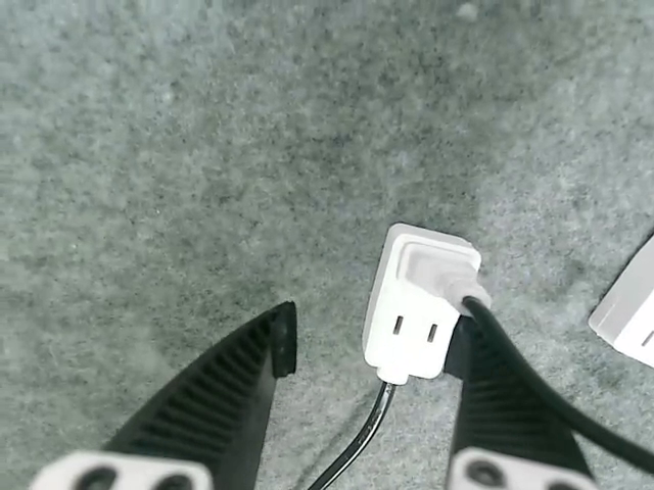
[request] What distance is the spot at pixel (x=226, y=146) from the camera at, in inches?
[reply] It's about 6.1in away.
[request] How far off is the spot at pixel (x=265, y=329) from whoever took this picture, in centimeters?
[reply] That's 11.6cm.
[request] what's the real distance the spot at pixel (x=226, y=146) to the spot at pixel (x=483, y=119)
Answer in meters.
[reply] That's roughly 0.087m.
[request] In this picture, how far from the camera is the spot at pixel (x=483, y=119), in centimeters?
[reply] Approximately 15.6cm.
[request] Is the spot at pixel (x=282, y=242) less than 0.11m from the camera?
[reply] no
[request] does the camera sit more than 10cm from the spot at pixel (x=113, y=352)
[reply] yes
